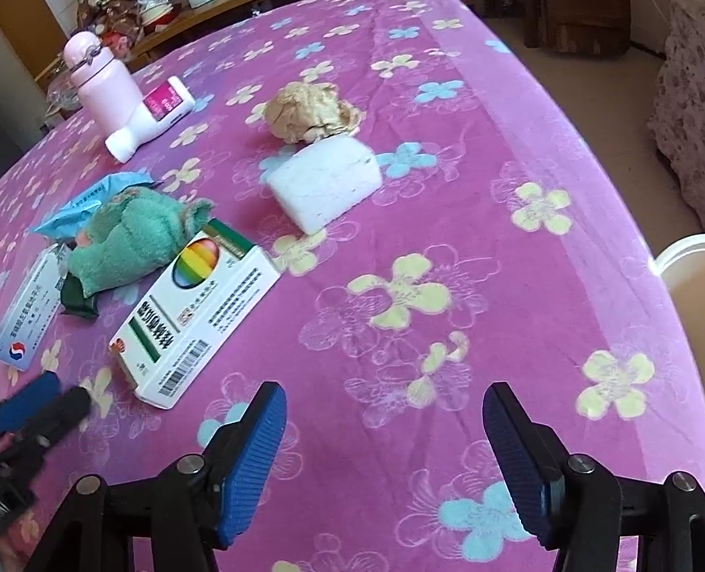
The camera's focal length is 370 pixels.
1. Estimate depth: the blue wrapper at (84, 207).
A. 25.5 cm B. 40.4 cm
A. 25.5 cm
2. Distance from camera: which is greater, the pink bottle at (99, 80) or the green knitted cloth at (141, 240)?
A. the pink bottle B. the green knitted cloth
A. the pink bottle
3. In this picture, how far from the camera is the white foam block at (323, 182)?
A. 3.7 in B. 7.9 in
B. 7.9 in
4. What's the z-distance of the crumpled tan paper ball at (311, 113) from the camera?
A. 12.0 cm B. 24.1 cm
B. 24.1 cm
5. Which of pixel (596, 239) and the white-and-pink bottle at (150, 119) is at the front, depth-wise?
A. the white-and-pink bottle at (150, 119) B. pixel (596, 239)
B. pixel (596, 239)
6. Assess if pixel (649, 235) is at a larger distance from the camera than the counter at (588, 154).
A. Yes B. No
A. Yes
